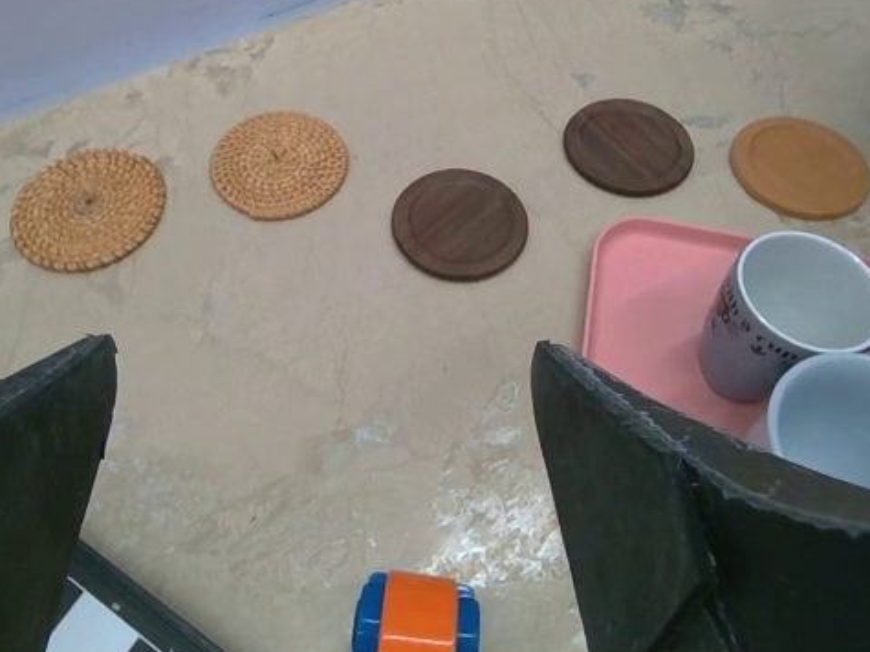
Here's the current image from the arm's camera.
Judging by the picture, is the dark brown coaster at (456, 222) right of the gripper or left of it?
right

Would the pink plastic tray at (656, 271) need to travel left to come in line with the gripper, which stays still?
yes

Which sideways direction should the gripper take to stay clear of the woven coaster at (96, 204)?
right

